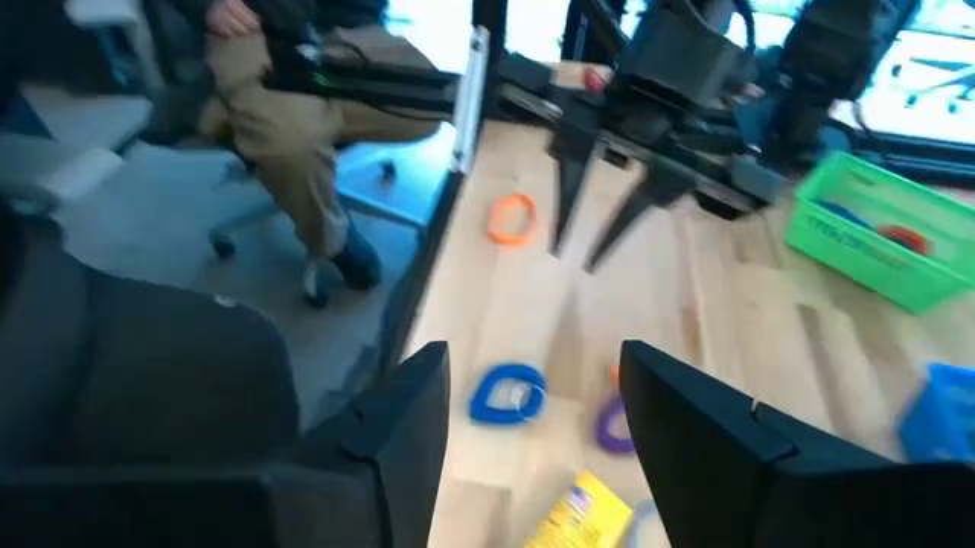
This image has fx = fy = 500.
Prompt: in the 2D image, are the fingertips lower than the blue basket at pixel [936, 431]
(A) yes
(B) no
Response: B

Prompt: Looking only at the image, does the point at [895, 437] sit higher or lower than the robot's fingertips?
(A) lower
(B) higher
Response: A

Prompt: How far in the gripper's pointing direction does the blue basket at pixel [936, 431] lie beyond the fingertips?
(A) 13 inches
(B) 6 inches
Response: B

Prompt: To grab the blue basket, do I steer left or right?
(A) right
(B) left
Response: A

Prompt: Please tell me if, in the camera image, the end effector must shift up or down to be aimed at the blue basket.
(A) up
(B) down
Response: B

